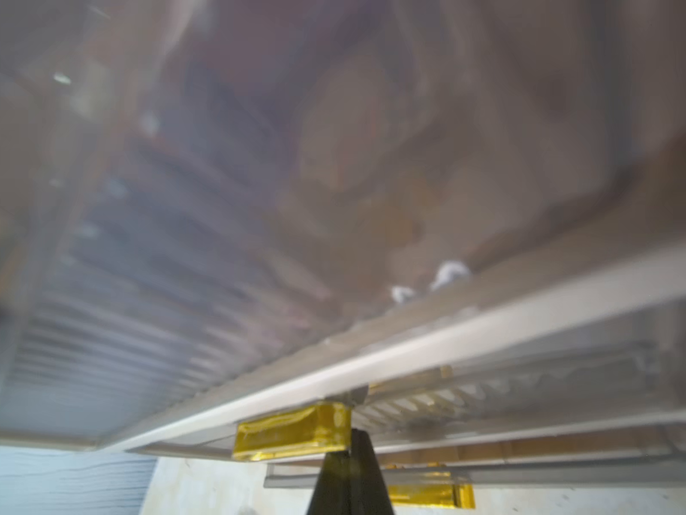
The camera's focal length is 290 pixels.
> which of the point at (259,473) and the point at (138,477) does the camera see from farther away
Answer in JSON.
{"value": "point at (138,477)"}
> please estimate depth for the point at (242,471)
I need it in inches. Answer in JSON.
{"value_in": 12.5}
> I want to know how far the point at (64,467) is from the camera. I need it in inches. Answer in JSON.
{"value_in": 17.8}
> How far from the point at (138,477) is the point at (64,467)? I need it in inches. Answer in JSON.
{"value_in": 4.1}
